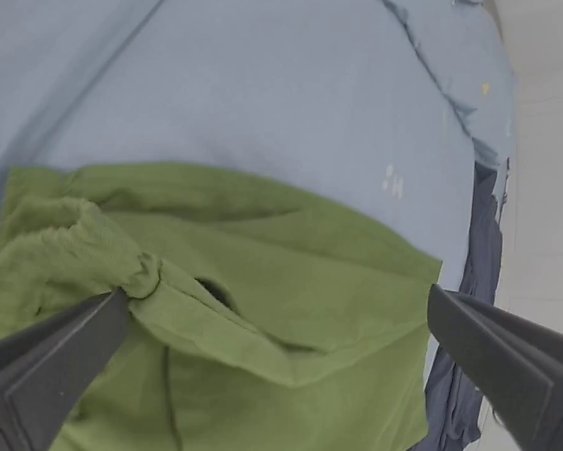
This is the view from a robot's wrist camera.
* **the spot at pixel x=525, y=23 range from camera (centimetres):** 109.5
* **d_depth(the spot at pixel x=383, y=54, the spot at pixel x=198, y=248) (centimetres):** 17.7
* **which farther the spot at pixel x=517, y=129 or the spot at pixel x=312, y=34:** spot at pixel x=517, y=129
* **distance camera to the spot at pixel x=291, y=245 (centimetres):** 22.6
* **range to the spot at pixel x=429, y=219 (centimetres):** 46.0
